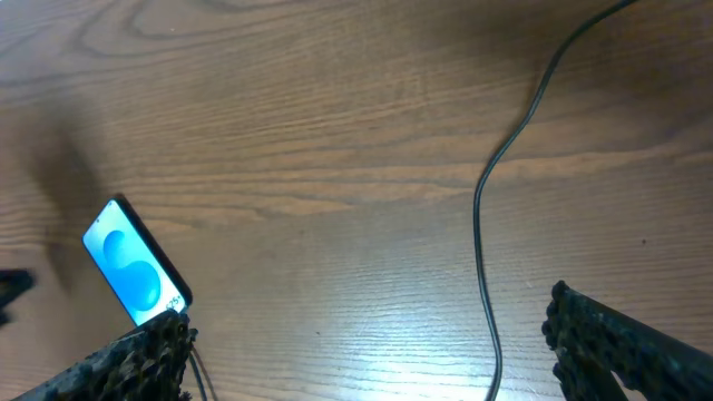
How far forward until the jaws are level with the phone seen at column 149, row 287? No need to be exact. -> 24 centimeters.
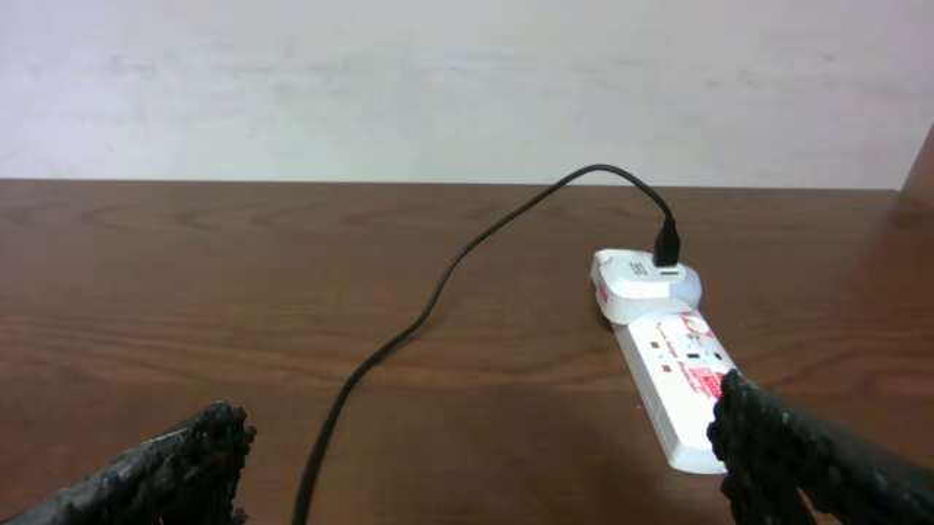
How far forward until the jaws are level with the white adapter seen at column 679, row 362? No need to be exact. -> 18 centimeters.
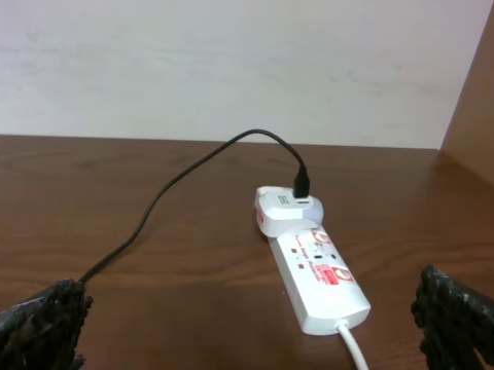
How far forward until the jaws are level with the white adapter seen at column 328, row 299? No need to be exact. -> 15 centimeters.
